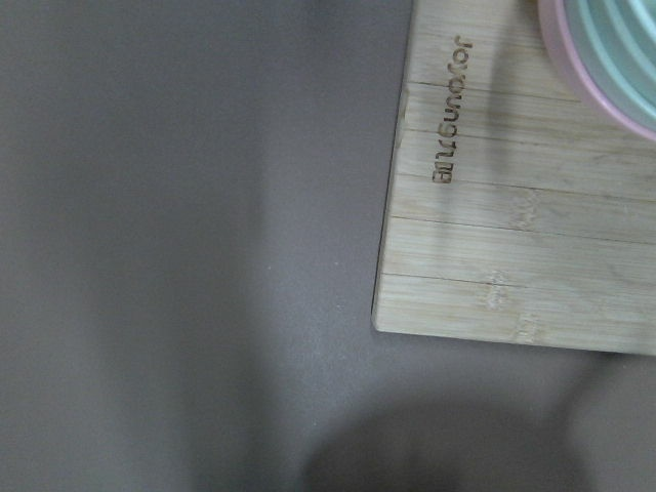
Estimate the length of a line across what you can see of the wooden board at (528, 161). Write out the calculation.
Real span ~ 16.1 cm
Endpoints: (513, 341), (539, 34)
Span in the image = sqrt((539 - 513)**2 + (341 - 34)**2) = 308 px
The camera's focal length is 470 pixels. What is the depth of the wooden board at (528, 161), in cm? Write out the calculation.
Depth = focal length * real span / span in the image = 470 * 16.1 / 308 = 24.6 cm
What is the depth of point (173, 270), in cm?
27.0
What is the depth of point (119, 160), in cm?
25.6
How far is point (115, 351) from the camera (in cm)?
27.9
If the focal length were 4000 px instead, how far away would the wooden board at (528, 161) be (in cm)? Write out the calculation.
Depth = focal length * real span / span in the image = 4000 * 16.1 / 308 = 209.1 cm
